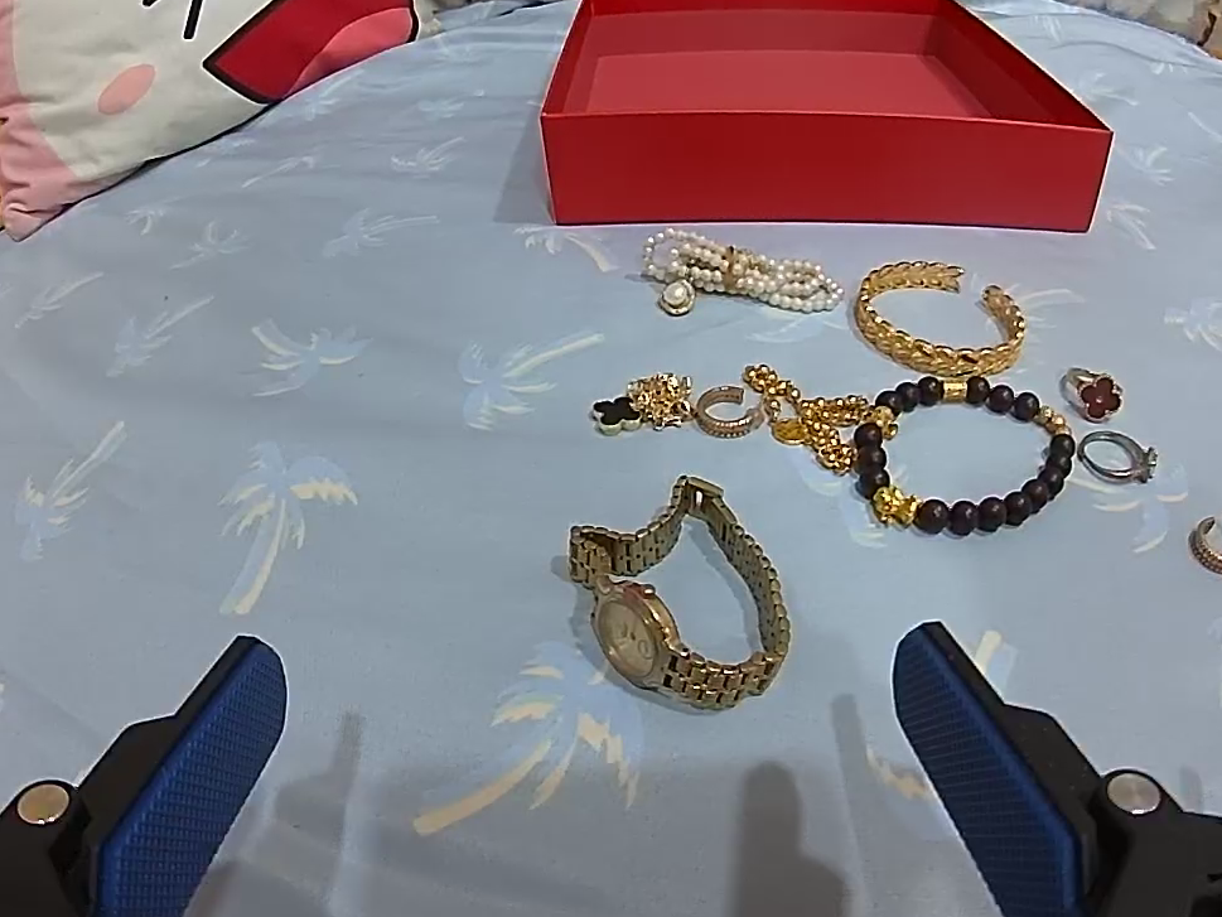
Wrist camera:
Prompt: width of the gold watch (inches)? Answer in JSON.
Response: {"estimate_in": 1.6}

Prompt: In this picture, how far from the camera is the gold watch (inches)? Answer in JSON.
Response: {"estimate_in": 5.9}

